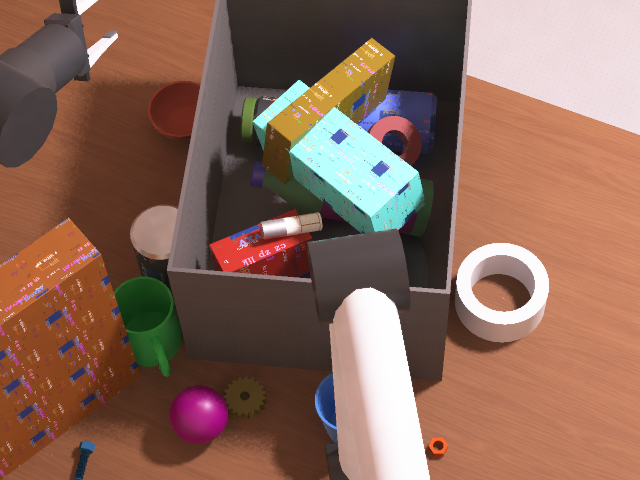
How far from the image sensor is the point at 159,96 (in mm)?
1933

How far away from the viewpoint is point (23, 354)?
5.059ft

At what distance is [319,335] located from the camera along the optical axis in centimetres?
168.0

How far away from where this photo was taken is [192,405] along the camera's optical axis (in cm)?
167.2

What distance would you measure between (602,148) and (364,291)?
2.533 ft

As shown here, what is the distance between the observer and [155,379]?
176.2 cm

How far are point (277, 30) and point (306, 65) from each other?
0.251 ft

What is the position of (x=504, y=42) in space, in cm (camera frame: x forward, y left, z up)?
(288.7, -35.6, 38.1)

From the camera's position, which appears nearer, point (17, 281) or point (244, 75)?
point (17, 281)

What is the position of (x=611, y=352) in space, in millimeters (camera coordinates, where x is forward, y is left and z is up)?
(1761, -343, -133)

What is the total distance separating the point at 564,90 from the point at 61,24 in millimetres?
1473

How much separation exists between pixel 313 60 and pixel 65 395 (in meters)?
0.538

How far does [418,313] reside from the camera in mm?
1606

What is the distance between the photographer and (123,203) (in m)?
1.884

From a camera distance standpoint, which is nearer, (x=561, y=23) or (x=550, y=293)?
(x=550, y=293)

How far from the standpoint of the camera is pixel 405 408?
3.880ft

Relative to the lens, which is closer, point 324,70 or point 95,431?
point 95,431
